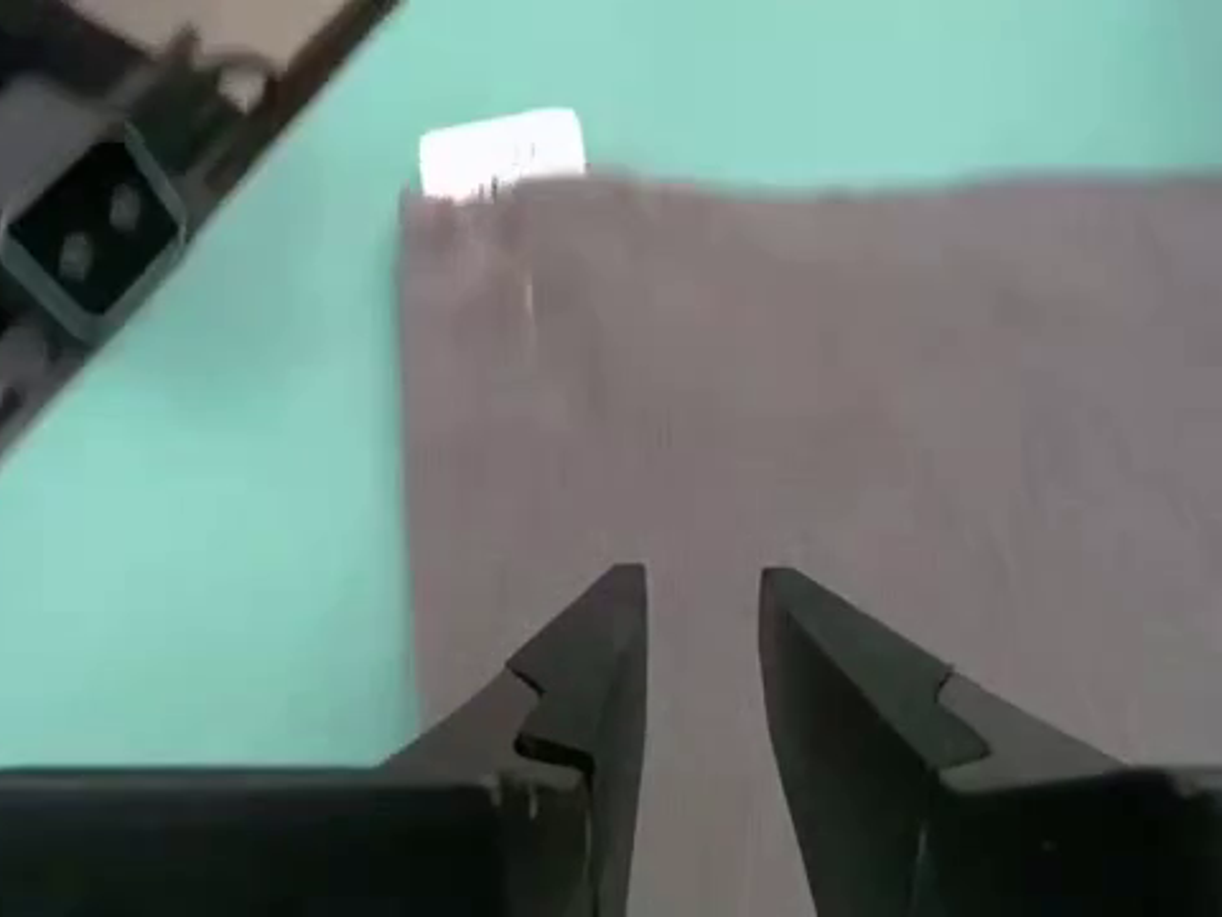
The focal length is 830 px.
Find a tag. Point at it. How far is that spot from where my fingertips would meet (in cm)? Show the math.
Where the fingertips would meet: at (696, 603), depth ≈ 10.9 cm
Tag: at (500, 154), depth ≈ 25.4 cm
Ahead = object depth - fingertip depth = 25.4 - 10.9 = 14.5 cm
Right of the fingertips ≈ -4.6 cm
Down from the fingertips ≈ -11.4 cm
Total distance = √(ahead² + right² + down²) = √(14.5² + (-4.6)² + (-11.4)²) = 19.0 cm
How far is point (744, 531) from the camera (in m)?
0.21
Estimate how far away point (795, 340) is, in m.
0.23
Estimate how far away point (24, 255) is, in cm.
18.8
